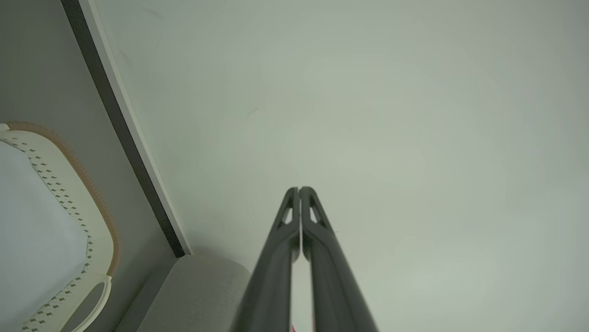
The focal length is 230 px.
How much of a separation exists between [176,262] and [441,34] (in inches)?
35.13

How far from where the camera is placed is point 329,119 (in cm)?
54.9

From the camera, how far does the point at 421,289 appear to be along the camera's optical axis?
897 millimetres

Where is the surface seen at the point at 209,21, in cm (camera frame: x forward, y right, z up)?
(44.7, -17.4, 31.5)

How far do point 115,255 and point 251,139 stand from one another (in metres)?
0.375

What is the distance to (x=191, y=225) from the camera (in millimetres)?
769

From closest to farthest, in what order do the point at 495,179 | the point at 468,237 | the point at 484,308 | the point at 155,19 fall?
the point at 155,19
the point at 495,179
the point at 468,237
the point at 484,308

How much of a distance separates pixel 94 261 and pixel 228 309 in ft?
1.046

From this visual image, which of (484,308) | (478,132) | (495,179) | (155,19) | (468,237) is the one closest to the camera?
(155,19)

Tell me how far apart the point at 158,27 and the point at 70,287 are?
0.521 metres

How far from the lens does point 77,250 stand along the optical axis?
0.392 metres

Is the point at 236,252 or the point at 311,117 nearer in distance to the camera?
the point at 311,117

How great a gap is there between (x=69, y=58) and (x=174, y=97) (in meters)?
0.219

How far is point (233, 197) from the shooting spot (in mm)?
691

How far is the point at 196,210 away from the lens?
728 millimetres

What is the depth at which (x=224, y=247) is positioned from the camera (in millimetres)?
821

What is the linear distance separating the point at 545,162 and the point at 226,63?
847 mm

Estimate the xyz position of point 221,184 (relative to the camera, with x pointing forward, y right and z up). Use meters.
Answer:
(0.667, -0.217, -0.025)

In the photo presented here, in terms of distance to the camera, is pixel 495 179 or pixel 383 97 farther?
pixel 495 179

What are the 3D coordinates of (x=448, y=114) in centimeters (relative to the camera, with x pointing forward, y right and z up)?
(52.5, 36.6, 14.8)

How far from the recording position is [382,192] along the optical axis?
658mm

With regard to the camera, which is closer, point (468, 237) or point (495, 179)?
point (495, 179)

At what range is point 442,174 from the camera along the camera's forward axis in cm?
61.3
